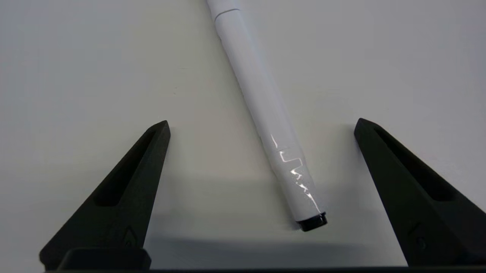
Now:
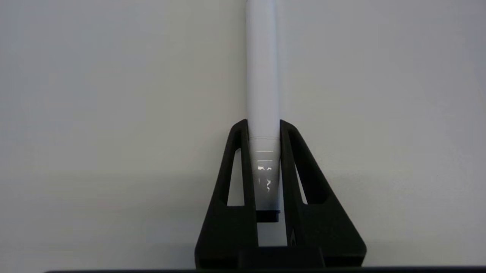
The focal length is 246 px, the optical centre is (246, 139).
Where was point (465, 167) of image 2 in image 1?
[467, 190]
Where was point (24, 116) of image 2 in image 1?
[18, 108]
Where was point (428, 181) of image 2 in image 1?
hidden
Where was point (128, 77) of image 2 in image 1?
[132, 75]
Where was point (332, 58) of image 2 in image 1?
[339, 71]
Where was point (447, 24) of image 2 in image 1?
[453, 46]
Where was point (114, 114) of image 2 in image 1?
[114, 112]
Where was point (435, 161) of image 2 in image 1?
hidden
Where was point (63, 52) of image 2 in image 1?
[65, 45]
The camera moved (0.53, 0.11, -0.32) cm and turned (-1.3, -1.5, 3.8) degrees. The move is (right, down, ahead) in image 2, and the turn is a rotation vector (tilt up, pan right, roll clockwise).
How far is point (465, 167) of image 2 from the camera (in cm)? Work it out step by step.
In image 1: (467, 190)
Lens distortion: small
Without the rotation = (467, 190) rotated by (1.3, 1.5, -3.8) degrees = (481, 170)
Parallax in x = 481 - 465 = 16 px
Pixels from centre = 481 - 246 = 235 px
Depth = (focal length × move right - pixels from centre × move ahead) / parallax = (246 × 0.53 - 235 × (-0.32)) / 16 = (130.38 - (-75.2)) / 16 = 205.58 / 16 = 12.8 cm
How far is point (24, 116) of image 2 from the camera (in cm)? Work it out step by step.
In image 1: (18, 108)
Lens distortion: small
Without the rotation = (18, 108) rotated by (1.3, 1.5, -3.8) degrees = (27, 118)
Parallax in x = 27 - 24 = 3 px, too small to triangulate
Depth by eye ≈ 14.4 cm
